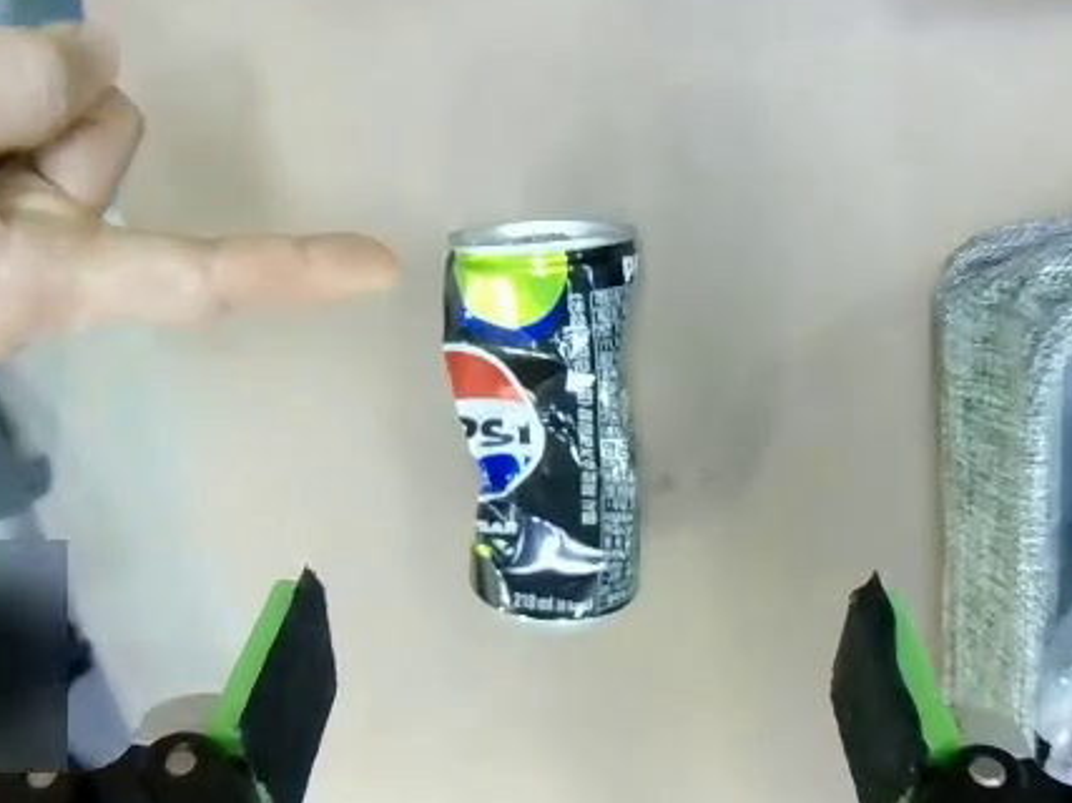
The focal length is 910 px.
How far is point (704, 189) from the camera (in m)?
0.270
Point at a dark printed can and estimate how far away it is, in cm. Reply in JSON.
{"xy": [546, 422], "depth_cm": 25.3}
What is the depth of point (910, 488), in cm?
28.8
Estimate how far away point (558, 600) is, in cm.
27.1
